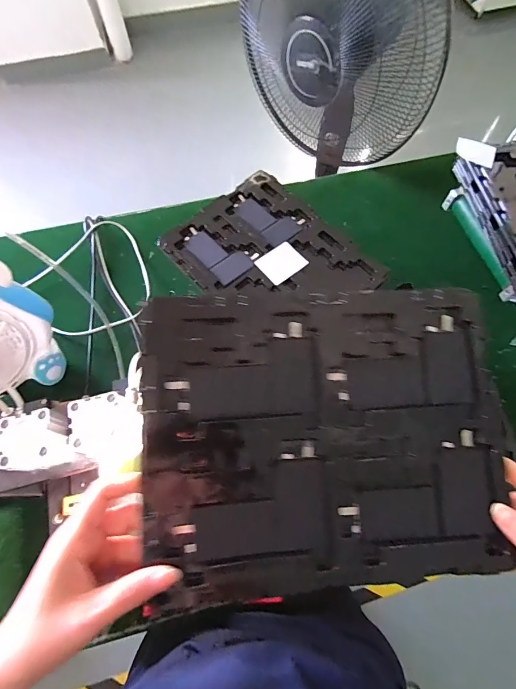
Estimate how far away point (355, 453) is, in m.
0.26
